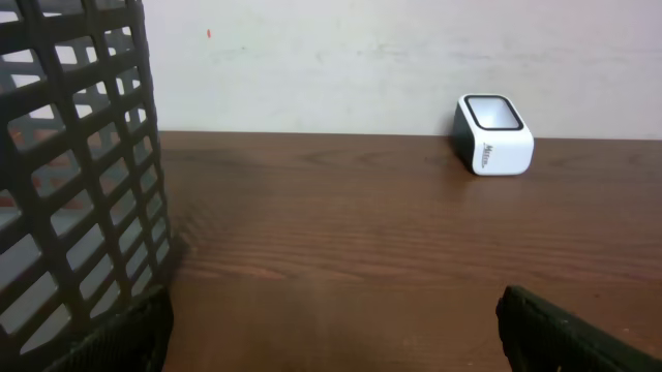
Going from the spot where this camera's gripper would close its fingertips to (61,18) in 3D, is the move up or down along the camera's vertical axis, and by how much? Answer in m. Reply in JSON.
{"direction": "up", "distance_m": 0.112}

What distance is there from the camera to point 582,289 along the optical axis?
0.317 m

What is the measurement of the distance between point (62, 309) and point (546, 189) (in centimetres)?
53.6

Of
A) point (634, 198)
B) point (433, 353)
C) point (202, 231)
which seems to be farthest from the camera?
point (634, 198)

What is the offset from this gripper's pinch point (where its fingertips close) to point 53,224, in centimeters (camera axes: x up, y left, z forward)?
(1.5, 13.8, 7.0)

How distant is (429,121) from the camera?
61.2 cm

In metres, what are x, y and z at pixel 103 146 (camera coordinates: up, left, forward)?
(0.024, 0.132, 0.191)

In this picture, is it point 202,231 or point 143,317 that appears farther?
point 202,231

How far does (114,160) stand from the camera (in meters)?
0.194

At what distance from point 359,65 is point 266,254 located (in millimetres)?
366

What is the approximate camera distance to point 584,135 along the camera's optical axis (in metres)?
0.624

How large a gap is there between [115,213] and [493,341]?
0.961 feet

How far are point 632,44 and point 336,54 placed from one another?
481 millimetres

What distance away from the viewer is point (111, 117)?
18.9 centimetres

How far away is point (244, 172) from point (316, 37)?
0.246m

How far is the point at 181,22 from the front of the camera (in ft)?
1.742

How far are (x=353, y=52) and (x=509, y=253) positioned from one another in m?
0.385

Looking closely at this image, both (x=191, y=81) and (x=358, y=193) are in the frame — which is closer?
(x=358, y=193)

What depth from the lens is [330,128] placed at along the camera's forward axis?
2.041 ft

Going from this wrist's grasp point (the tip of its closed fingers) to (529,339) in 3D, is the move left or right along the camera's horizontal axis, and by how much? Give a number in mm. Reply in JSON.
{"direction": "right", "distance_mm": 46}

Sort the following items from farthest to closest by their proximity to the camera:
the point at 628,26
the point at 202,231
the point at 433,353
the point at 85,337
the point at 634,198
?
the point at 628,26 → the point at 634,198 → the point at 202,231 → the point at 433,353 → the point at 85,337

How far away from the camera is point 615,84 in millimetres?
574

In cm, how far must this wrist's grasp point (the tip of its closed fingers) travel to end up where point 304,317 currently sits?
20.8

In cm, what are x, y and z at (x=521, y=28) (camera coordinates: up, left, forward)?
(25.4, -30.0, 53.1)

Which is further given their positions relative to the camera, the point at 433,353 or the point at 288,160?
the point at 288,160

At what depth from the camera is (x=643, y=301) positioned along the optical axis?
1.003ft

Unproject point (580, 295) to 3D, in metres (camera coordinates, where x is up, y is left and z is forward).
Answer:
(-0.101, -0.232, 0.312)
